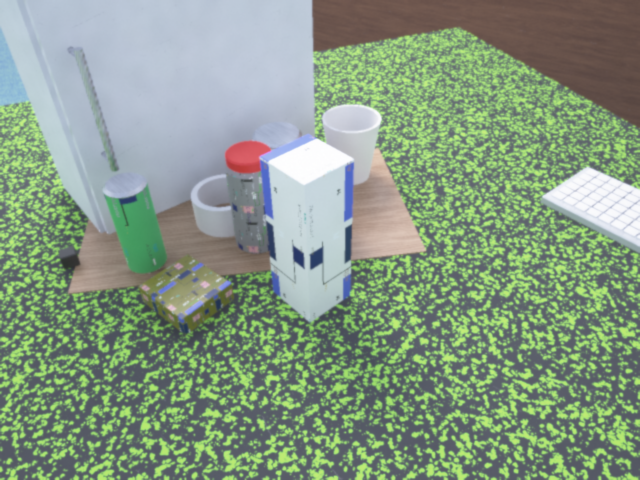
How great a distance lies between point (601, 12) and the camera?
2508 mm

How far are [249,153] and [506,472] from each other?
0.46m

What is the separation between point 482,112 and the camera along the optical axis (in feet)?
3.53

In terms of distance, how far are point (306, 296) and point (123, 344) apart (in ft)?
0.74

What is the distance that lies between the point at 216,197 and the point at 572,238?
1.749 ft

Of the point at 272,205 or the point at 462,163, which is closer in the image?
the point at 272,205

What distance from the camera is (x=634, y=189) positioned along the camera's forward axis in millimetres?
842

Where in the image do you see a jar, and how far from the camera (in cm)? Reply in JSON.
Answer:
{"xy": [247, 195], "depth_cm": 68.6}

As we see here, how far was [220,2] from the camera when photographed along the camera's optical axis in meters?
0.72

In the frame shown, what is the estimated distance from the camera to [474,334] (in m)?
0.65

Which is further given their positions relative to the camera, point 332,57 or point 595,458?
point 332,57

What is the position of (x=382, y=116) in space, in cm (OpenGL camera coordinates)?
(12.4, 24.5, -106.9)

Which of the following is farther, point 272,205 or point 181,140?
point 181,140

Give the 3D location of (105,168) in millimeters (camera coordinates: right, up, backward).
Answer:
(-293, 98, -736)

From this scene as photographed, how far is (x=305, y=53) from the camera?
0.86 m

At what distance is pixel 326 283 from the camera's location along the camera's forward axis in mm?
645

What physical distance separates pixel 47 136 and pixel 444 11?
259.6 centimetres

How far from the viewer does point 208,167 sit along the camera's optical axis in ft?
2.78
